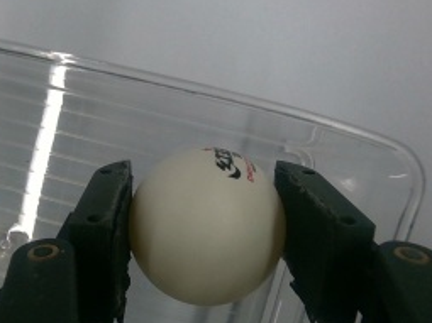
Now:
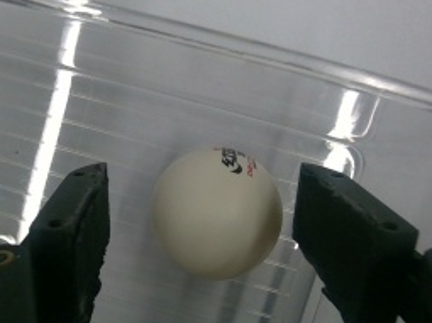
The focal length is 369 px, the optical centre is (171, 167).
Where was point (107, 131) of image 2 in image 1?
[94, 140]
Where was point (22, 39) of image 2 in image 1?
[21, 63]
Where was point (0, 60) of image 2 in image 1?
[2, 81]
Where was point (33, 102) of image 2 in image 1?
[30, 116]
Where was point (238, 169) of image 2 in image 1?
moved
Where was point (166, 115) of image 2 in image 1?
[144, 126]
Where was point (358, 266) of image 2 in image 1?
on the gripper
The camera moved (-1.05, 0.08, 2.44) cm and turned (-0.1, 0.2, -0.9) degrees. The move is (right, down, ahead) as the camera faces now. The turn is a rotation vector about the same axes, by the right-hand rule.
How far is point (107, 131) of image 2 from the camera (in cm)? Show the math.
Match in image 1: (94, 140)
Lens distortion: small
Corrected for the turn = (94, 140) rotated by (0.1, -0.2, 0.9) degrees = (93, 138)
Disparity in x = 93 − 107 = -14 px
Pixels from centre = 93 − 171 = -78 px
Depth = (focal length × move right − pixels from centre × move ahead) / disparity = (369 × (-1.05) − (-78) × 2.44) / (-14) = (-387.45 − (-190.32)) / (-14) = -197.13 / (-14) = 14.1 cm
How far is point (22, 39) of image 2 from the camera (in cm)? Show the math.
Match in image 1: (21, 63)
Lens distortion: small
Corrected for the turn = (21, 63) rotated by (0.1, -0.2, 0.9) degrees = (21, 60)
Disparity in y = 60 − 39 = 21 px
Pixels from centre = 60 − 167 = -107 px
Depth = (focal length × move down − pixels from centre × move ahead) / disparity = (369 × 0.08 − (-107) × 2.44) / 21 = (29.52 − (-261.08)) / 21 = 290.6 / 21 = 13.8 cm
